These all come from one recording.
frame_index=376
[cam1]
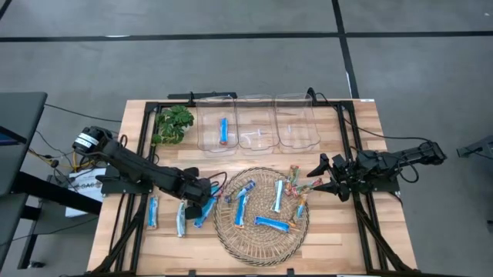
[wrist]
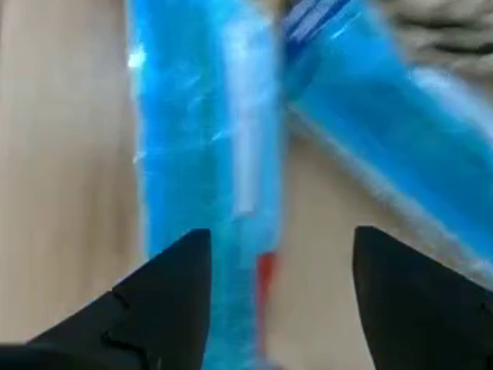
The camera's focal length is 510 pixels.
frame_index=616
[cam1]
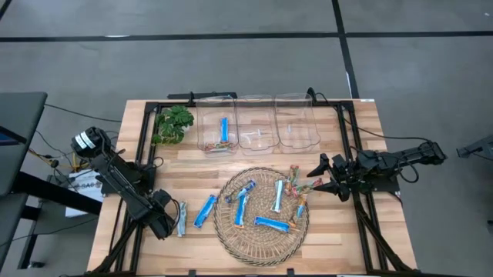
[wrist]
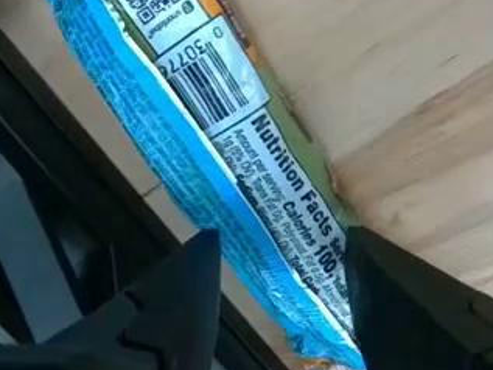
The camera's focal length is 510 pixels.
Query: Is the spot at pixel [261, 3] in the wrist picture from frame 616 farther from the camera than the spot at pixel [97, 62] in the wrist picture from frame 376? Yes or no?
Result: no
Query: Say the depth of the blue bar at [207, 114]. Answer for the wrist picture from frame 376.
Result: around 12.1 cm
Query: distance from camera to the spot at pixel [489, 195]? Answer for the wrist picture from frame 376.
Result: around 13.1 cm
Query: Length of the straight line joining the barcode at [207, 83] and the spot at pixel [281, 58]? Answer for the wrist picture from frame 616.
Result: around 2.0 cm
